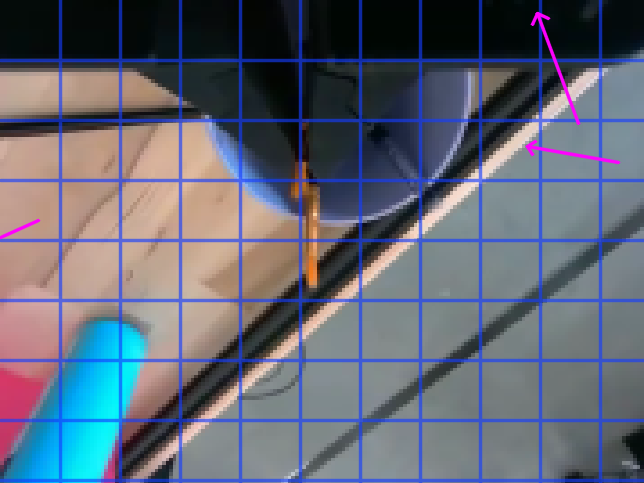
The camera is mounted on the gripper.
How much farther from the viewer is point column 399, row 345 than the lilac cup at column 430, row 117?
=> 1.41 m, approximately.
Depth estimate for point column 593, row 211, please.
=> That's 1.32 m.
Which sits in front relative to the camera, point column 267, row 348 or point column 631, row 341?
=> Point column 267, row 348 is nearer.
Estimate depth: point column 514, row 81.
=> It's roughly 0.25 m from the lens.
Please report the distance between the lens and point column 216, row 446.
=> 1.74 m from the camera.
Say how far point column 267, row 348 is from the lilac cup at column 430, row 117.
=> I'd say 0.23 m.
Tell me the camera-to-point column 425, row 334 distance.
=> Roughly 1.54 m from the viewpoint.
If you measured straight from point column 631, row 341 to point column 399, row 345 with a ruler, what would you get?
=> About 0.97 m.
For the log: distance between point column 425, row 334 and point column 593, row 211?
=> Estimated: 0.69 m.
